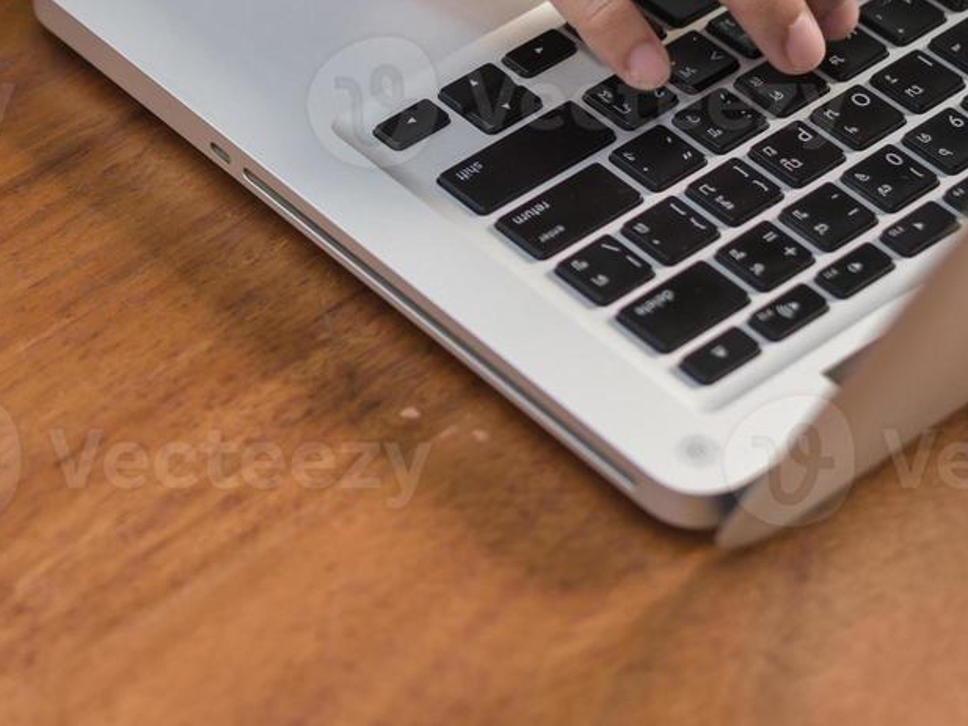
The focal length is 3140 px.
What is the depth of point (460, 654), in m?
0.696
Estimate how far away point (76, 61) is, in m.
0.828
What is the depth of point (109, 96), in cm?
81.7
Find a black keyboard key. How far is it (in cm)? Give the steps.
Location: (524, 160)
Endpoints: (451, 195), (603, 126)
Apparent size = sqrt((603 - 451)**2 + (195 - 126)**2) = 167 px
Physical size ~ 4.0 cm
Distance = focal length * physical size / apparent size = 3140 * 4.0 / 167 = 75.2 cm
